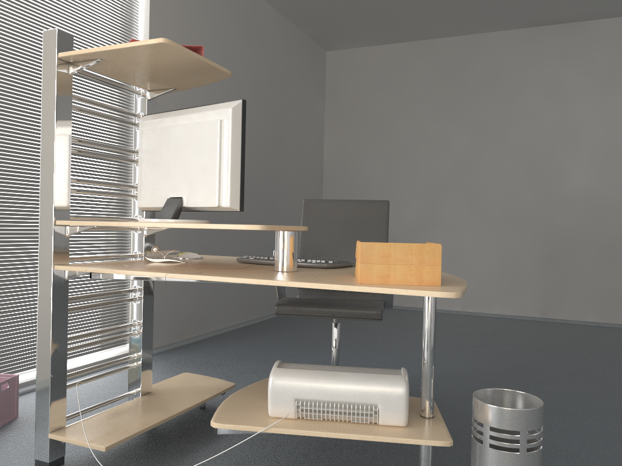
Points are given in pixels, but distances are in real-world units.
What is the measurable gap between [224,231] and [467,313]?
283 cm

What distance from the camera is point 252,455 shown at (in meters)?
2.07

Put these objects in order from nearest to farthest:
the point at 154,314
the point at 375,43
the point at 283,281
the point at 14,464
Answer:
1. the point at 283,281
2. the point at 14,464
3. the point at 154,314
4. the point at 375,43

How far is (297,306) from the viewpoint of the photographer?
2.42m

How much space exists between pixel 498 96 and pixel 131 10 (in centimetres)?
378

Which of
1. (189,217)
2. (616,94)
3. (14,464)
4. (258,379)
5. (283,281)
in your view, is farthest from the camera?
(616,94)

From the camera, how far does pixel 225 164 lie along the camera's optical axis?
179 cm

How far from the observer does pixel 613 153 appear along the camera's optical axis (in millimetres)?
5211

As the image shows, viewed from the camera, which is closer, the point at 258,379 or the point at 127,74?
the point at 127,74

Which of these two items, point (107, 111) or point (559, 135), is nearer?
point (107, 111)

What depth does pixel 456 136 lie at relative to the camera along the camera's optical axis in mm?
5807

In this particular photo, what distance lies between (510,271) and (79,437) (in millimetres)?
4709

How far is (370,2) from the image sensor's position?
197 inches

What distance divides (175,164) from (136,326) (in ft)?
2.70

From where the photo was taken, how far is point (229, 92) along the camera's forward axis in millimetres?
4499

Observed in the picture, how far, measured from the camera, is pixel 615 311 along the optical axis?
5.21m

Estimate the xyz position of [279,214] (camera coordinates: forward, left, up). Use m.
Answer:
(5.39, 0.32, 0.19)

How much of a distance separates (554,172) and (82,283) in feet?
14.8

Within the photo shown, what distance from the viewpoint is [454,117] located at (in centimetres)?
581

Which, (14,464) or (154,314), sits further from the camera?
(154,314)

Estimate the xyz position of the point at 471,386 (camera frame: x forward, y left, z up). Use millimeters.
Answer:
(3081, -916, -877)

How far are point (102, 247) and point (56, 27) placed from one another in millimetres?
1292

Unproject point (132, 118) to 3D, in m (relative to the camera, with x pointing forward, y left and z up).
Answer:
(3.55, 1.18, 0.75)
